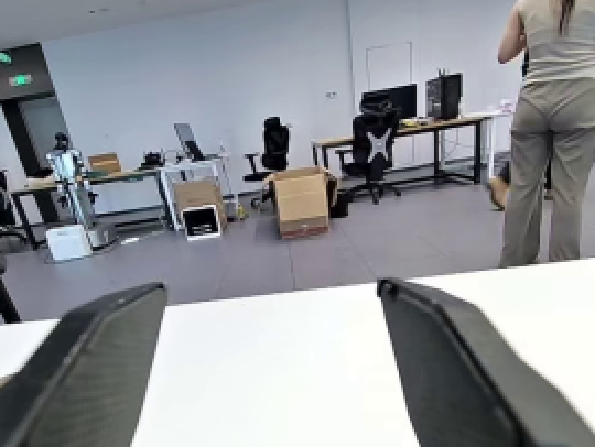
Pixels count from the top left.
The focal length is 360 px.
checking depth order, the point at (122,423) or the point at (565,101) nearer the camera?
point at (122,423)

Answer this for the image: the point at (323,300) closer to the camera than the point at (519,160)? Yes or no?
yes

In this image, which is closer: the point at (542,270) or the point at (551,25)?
point at (542,270)

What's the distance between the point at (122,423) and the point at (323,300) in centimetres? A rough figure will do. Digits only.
33

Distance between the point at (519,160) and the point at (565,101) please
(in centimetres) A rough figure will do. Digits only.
27

